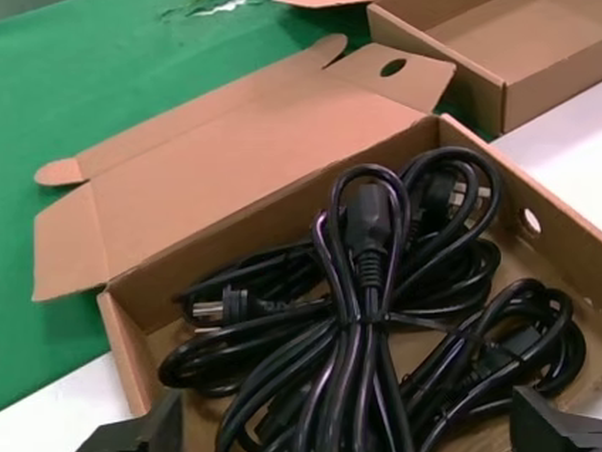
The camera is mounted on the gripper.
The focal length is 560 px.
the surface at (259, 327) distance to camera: 31 cm
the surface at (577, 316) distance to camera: 31 cm
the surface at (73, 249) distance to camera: 39 cm
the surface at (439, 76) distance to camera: 40 cm
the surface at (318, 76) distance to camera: 50 cm
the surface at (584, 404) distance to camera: 28 cm
